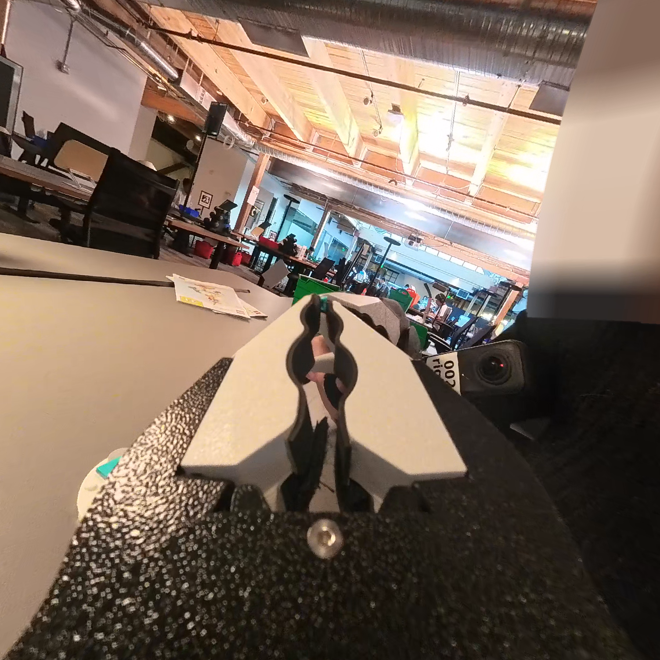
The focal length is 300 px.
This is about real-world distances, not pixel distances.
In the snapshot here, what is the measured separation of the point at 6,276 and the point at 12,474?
296 mm

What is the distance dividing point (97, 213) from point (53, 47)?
17.895ft

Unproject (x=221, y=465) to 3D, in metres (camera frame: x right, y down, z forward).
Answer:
(-0.024, 0.030, 0.064)

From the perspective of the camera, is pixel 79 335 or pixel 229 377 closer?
pixel 229 377

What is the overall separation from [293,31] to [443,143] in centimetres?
319.7

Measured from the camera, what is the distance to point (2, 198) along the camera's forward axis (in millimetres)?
3428

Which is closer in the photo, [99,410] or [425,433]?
[425,433]

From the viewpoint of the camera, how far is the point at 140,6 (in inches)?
160.19

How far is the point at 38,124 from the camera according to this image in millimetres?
4689

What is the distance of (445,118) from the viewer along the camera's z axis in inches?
167.63

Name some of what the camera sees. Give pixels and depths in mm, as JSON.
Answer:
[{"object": "grey table", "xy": [84, 361], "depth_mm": 236}]

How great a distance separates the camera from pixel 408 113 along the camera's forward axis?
161.70 inches

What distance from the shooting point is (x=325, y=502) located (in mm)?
208

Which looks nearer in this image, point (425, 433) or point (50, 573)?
point (425, 433)

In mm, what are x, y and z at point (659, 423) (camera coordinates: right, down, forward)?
(183, 53, 170)

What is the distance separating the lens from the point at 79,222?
275.4 cm

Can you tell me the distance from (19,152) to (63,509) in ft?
20.37

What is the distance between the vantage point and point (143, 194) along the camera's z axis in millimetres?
1853
